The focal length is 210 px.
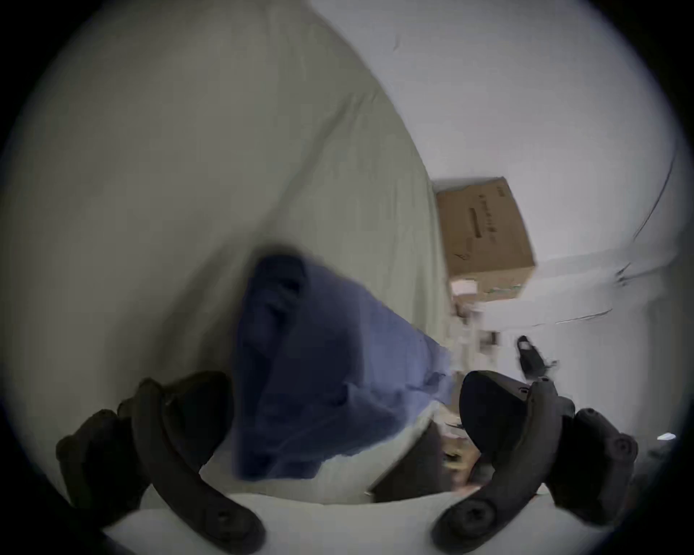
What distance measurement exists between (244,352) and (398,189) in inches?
15.75

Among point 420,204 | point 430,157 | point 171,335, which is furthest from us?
point 430,157

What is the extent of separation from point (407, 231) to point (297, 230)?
300 millimetres

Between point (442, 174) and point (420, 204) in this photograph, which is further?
point (442, 174)

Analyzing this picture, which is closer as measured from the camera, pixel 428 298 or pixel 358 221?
pixel 358 221

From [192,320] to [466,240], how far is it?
1.17 meters

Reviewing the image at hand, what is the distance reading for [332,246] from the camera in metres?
0.17

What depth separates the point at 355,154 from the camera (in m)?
0.23

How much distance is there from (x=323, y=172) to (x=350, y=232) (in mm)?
63

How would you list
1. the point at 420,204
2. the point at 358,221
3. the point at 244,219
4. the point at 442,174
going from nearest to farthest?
the point at 244,219, the point at 358,221, the point at 420,204, the point at 442,174

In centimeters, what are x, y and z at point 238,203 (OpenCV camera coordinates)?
(-6.0, -4.1, 9.9)

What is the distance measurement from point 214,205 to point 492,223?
1.22m

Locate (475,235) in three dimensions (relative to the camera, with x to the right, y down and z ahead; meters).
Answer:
(0.687, -0.230, 0.954)

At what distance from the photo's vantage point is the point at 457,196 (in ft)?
3.61

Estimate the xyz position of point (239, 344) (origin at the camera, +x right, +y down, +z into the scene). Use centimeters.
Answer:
(-5.1, 3.2, 8.6)

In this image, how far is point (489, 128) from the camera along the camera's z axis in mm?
673

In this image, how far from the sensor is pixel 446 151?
2.909 ft

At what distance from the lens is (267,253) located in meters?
0.11

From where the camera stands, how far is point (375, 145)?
30.8cm

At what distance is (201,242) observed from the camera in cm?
8.0

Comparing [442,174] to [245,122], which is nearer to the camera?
[245,122]

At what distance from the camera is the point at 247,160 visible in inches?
4.12

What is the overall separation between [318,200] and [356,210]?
0.07m
